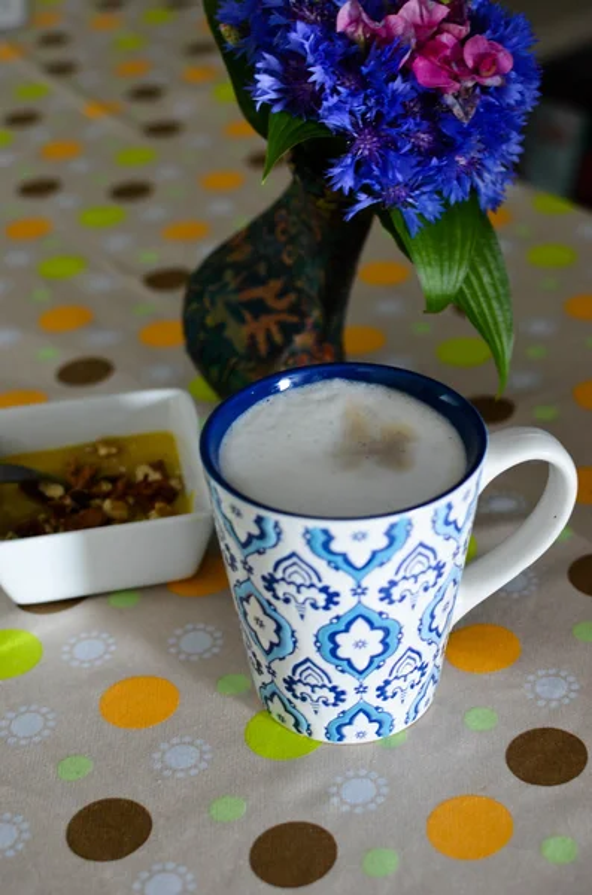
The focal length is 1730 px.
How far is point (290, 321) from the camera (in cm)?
70.6
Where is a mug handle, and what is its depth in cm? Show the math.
Pixel: (536, 521)
Endpoints: (454, 624), (550, 436)
Size in pixels = sqrt((550 - 454)^2 + (624 - 436)^2) = 211 px
Physical size: about 7.2 cm
Distance = focal length * physical size / size in pixels = 1730 * 7.2 / 211 = 59.0 cm
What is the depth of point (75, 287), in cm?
86.2
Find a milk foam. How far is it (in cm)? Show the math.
Pixel: (343, 451)
Endpoints: (221, 451), (463, 451)
Size in pixels = 463 - 221 = 242 px
Physical size: about 7.8 cm
Distance = focal length * physical size / size in pixels = 1730 * 7.8 / 242 = 55.8 cm
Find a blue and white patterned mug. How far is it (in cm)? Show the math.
Pixel: (369, 570)
Endpoints: (261, 698), (506, 430)
Size in pixels = sqrt((506 - 261)^2 + (698 - 430)^2) = 363 px
Physical size: about 11.6 cm
Distance = focal length * physical size / size in pixels = 1730 * 11.6 / 363 = 55.3 cm
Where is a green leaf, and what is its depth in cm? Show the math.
Pixel: (489, 299)
Endpoints: (485, 218), (501, 391)
Size in pixels = sqrt((501 - 485)^2 + (391 - 218)^2) = 174 px
Physical size: about 6.5 cm
Distance = focal length * physical size / size in pixels = 1730 * 6.5 / 174 = 64.6 cm
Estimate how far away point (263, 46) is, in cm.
62.6
